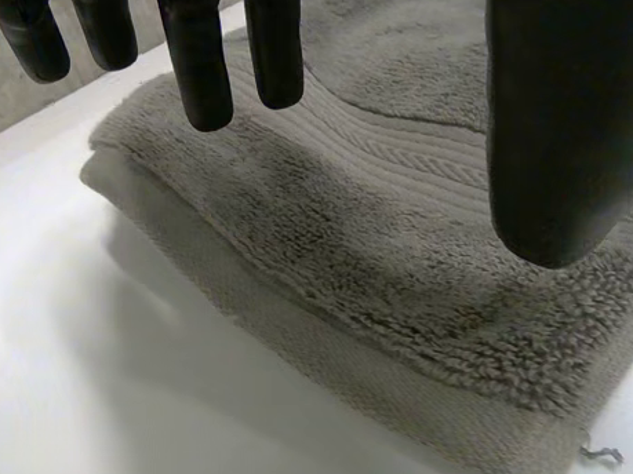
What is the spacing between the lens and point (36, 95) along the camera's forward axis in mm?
556

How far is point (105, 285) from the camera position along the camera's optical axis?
0.693ft

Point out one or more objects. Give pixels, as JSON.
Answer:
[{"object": "towel", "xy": [386, 244]}]

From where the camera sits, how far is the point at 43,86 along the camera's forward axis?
1.827ft

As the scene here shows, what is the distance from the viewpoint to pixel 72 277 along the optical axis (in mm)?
223

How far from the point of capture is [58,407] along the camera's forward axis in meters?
0.165

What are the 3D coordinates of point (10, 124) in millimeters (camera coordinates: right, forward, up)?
(-325, 547, 120)

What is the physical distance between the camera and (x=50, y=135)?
0.451m

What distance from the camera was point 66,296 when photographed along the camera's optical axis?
8.34 inches

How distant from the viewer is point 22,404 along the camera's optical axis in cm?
17.0
